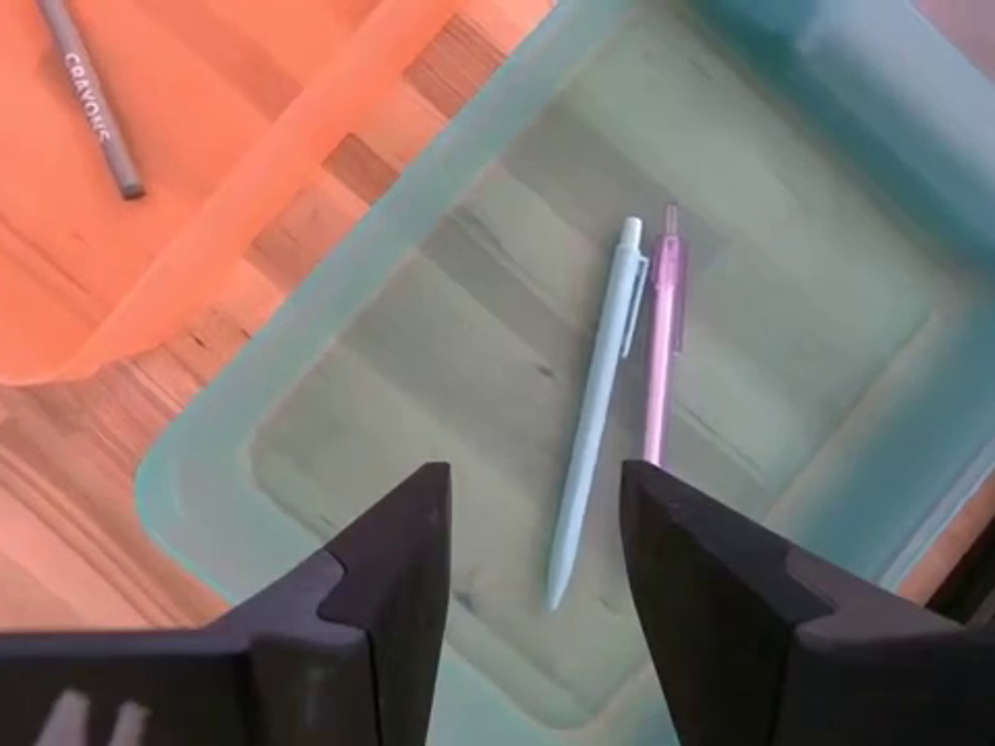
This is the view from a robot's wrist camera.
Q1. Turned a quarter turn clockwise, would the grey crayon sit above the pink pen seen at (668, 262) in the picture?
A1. Yes

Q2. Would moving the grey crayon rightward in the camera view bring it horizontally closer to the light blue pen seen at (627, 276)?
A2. Yes

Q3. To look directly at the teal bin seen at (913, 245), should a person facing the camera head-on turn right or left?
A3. Left

